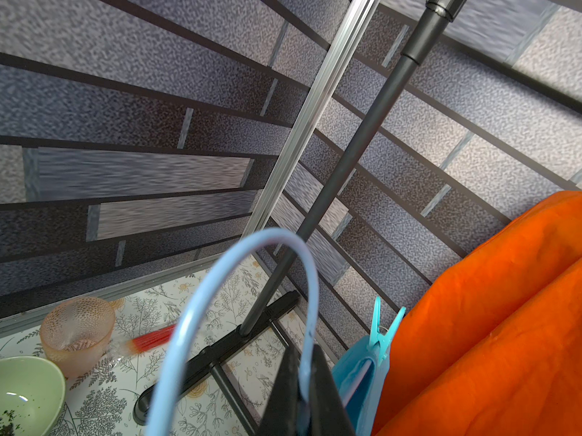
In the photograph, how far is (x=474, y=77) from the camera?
397 mm

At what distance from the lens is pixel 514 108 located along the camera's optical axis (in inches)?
14.67

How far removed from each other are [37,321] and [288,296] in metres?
0.465

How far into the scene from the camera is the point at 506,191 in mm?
392

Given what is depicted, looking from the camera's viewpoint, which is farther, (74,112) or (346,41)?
(346,41)

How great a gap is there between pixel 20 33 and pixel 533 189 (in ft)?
2.174

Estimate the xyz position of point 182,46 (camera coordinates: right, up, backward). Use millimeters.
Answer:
(-143, 214, -330)

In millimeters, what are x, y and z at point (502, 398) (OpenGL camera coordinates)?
(235, -187, -264)

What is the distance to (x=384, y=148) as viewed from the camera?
499 millimetres

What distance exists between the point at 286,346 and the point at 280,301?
97 mm

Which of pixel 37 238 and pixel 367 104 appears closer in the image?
pixel 37 238

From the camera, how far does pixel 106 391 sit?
384mm

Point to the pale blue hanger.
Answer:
(314,298)

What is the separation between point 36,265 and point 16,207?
4.69 inches

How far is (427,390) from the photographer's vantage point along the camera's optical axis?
0.335 metres

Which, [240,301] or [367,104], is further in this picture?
[240,301]

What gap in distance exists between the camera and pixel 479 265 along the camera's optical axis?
1.175 ft

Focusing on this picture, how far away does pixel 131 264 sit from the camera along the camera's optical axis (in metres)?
0.546
